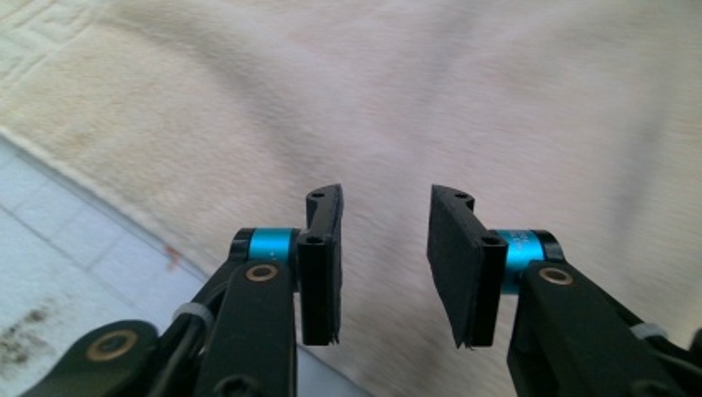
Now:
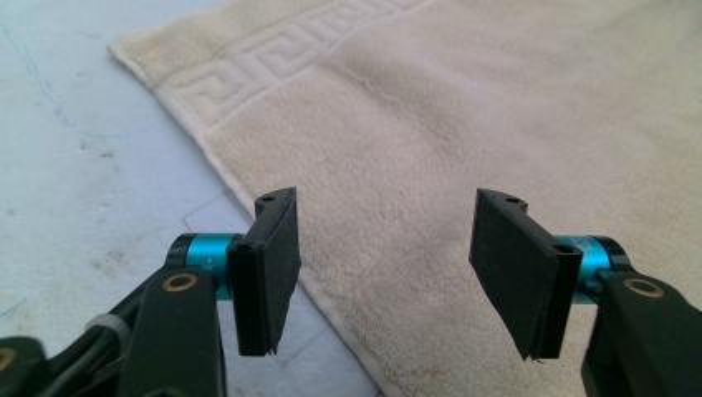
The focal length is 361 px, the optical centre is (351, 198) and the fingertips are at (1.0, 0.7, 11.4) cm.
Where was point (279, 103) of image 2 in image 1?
[60, 65]
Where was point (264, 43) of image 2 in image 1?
[36, 14]
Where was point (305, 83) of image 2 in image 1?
[86, 42]
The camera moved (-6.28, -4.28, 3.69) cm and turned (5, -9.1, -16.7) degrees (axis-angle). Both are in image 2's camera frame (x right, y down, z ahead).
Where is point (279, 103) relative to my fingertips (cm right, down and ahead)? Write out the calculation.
In image 1: (60, 65)
Lens distortion: small
Without the rotation = (60, 65) rotated by (-5, 9.1, 16.7) degrees = (189, 50)
Parallax in x = 189 − 279 = -90 px
Pixels from centre = 189 − 351 = -162 px
Depth = (focal length × move right − pixels from centre × move ahead) / parallax = (361 × (-6.28) − (-162) × 3.69) / (-90) = (-2267.08 − (-597.78)) / (-90) = -1669.3 / (-90) = 18.5 cm
Right of the camera = (x − centre x) × depth / focal length = (279 − 351) × 18.5 / 361 = -3.7 cm
Down from the camera = (y − centre y) × depth / focal length = (103 − 198) × 18.5 / 361 = -4.9 cm
From the fingertips = (right, down, depth) − fingertips = (-3.7, -4.9, 18.5) − (1.0, 0.7, 11.4) = (-4.7, -5.6, 7.1) cm
Would closing now pinch that exact spot? no
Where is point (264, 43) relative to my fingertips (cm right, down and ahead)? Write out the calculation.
In image 1: (36, 14)
Lens distortion: small
Without the rotation = (36, 14) rotated by (-5, 9.1, 16.7) degrees = (186, 5)
Parallax in x = 186 − 264 = -78 px
Pixels from centre = 186 − 351 = -165 px
Depth = (focal length × move right − pixels from centre × move ahead) / parallax = (361 × (-6.28) − (-165) × 3.69) / (-78) = (-2267.08 − (-608.85)) / (-78) = -1658.23 / (-78) = 21.3 cm
Right of the camera = (x − centre x) × depth / focal length = (264 − 351) × 21.3 / 361 = -5.1 cm
Down from the camera = (y − centre y) × depth / focal length = (43 − 198) × 21.3 / 361 = -9.1 cm
From the fingertips = (right, down, depth) − fingertips = (-5.1, -9.1, 21.3) − (1.0, 0.7, 11.4) = (-6.1, -9.8, 9.9) cm
Would closing now pinch that exact spot? no
